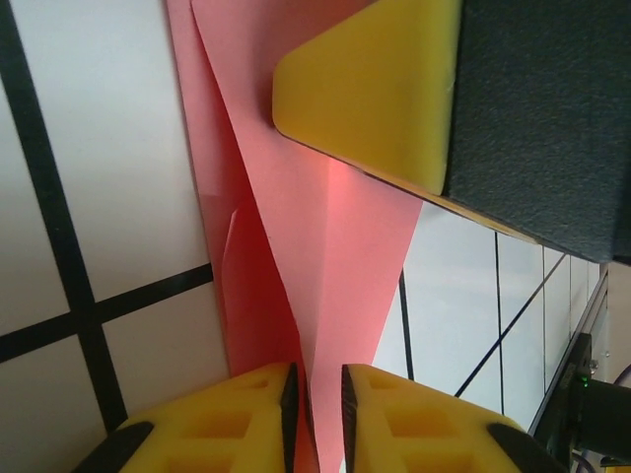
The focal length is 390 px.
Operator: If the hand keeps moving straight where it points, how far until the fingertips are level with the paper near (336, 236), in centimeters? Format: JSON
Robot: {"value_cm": 3.3}
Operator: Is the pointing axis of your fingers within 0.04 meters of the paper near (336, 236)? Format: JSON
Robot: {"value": true}
